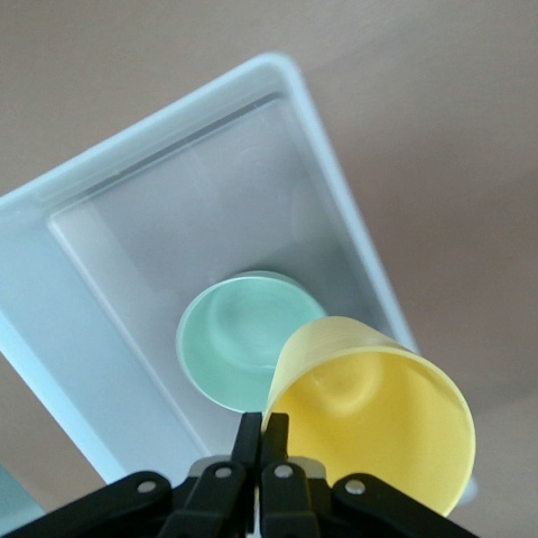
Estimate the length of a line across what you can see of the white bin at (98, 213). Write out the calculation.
Actual span ≈ 29.6 cm
Edges: (20, 375), (351, 196)
Span in the image = √((351 − 20)² + (375 − 196)²) = 376 px
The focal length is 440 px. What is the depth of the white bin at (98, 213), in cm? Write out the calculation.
Depth = focal length × actual span / span in the image = 440 × 29.6 / 376 = 34.6 cm
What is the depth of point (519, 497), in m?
0.45
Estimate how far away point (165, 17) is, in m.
0.30
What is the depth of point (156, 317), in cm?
38.4
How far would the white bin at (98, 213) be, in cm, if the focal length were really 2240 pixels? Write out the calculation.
Depth = focal length × actual span / span in the image = 2240 × 29.6 / 376 = 176.3 cm
